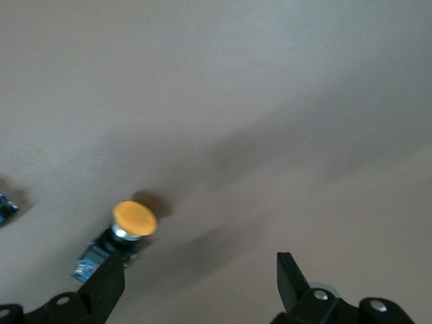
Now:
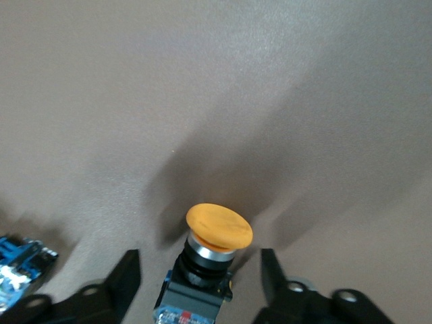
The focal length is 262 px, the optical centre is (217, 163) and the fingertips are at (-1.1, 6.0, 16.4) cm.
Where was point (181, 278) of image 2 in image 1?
[101, 244]
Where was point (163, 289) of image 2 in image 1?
[87, 249]
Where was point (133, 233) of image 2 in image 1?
[78, 207]
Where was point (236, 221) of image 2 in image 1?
[146, 218]
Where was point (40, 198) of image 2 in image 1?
[15, 167]
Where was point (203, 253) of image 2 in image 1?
[119, 233]
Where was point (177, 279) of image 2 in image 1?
[98, 244]
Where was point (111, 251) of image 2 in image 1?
[59, 215]
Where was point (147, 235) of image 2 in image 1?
[87, 210]
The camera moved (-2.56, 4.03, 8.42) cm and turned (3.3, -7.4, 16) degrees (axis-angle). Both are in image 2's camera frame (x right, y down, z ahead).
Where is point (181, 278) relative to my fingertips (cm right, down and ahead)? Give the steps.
Same point in image 1: (101, 244)
Lens distortion: small
Without the rotation = (101, 244) rotated by (-3.3, 7.4, -16) degrees = (165, 281)
Parallax in x = 165 - 181 = -16 px
Pixels from centre = 165 - 217 = -52 px
Depth = (focal length × move right - pixels from centre × move ahead) / parallax = (262 × (-2.56) - (-52) × 8.42) / (-16) = (-670.72 - (-437.84)) / (-16) = -232.88 / (-16) = 14.6 cm
Right of the camera = (x - centre x) × depth / focal length = (181 - 217) × 14.6 / 262 = -2.0 cm
Down from the camera = (y - centre y) × depth / focal length = (278 - 163) × 14.6 / 262 = 6.4 cm
Offset = (right, down, depth) - fingertips = (-2.0, 6.4, 14.6) - (-1.1, 6.0, 16.4) = (-0.9, 0.4, -1.8) cm
Is that point where the fingertips would close? yes
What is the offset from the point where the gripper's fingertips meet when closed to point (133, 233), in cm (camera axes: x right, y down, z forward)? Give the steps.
Same point in image 1: (78, 207)
Lens distortion: small
Without the rotation = (78, 207) rotated by (-3.3, 7.4, -16) degrees = (135, 251)
Parallax in y = 251 - 233 = 18 px
Pixels from centre = 251 - 163 = 88 px
Depth = (focal length × move down - pixels from centre × move ahead) / parallax = (262 × 4.03 - 88 × 8.42) / 18 = (1055.86 - 740.96) / 18 = 314.9 / 18 = 17.5 cm
Right of the camera = (x - centre x) × depth / focal length = (133 - 217) × 17.5 / 262 = -5.6 cm
Down from the camera = (y - centre y) × depth / focal length = (233 - 163) × 17.5 / 262 = 4.7 cm
Offset = (right, down, depth) - fingertips = (-5.6, 4.7, 17.5) - (-1.1, 6.0, 16.4) = (-4.5, -1.3, 1.1) cm
Is that point where the fingertips would close? maybe
